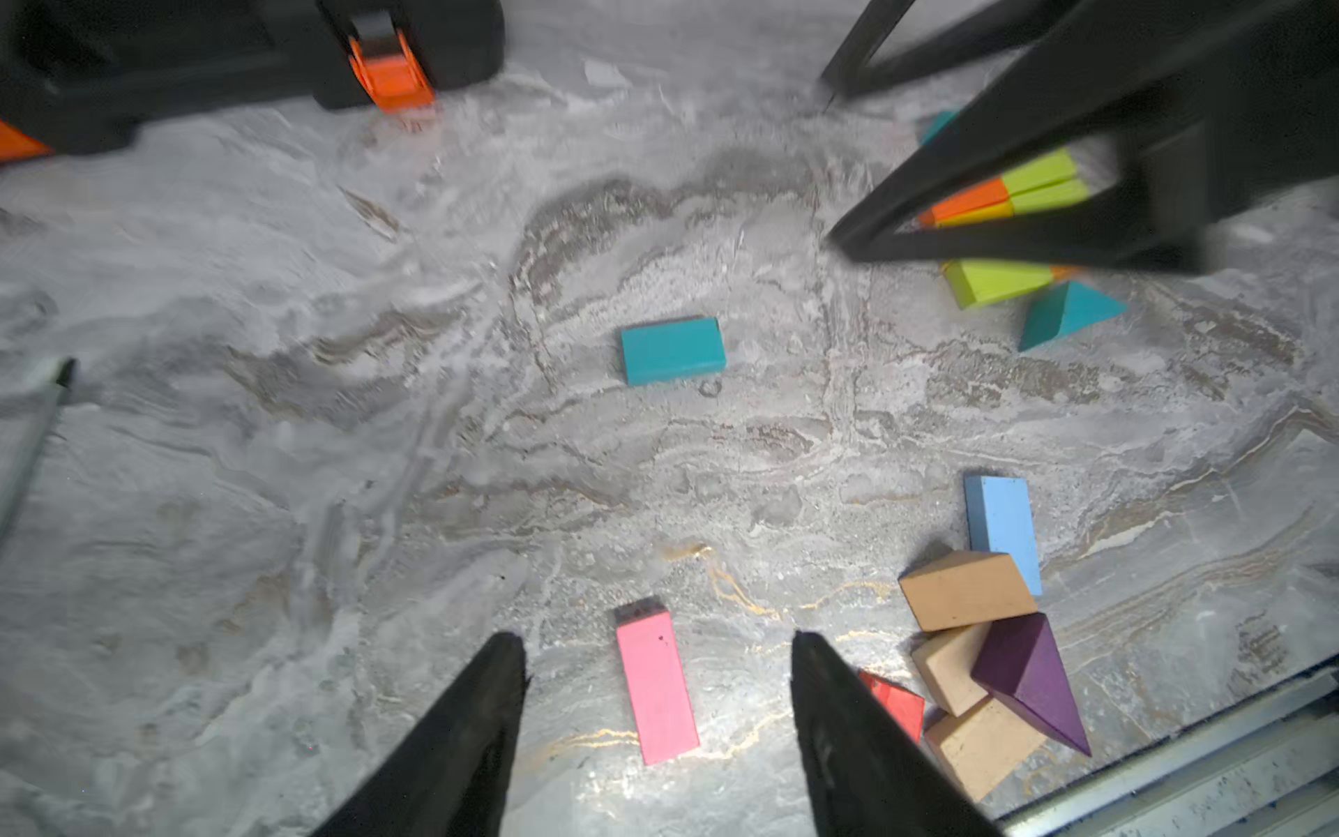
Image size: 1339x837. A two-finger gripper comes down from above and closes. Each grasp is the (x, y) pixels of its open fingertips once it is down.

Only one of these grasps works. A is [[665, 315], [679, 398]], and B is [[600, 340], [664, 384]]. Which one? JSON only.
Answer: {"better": "A", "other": "finger_hits_object"}

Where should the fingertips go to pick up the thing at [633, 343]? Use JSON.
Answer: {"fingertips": [[665, 314], [680, 398]]}

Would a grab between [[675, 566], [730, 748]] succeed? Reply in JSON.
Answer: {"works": false, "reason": "misses"}

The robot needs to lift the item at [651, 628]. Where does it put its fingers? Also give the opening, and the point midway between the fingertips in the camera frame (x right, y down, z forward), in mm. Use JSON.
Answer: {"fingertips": [[610, 695], [702, 665]], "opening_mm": 50, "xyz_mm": [-2, 140, 246]}

